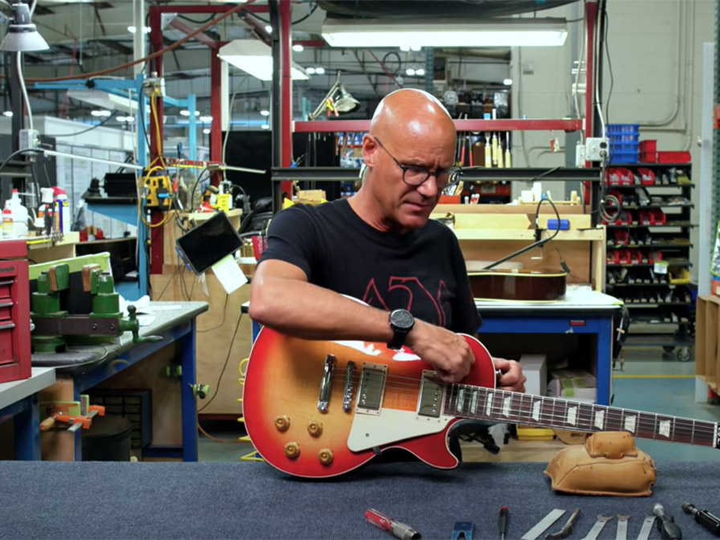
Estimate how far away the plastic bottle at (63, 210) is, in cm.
369.7
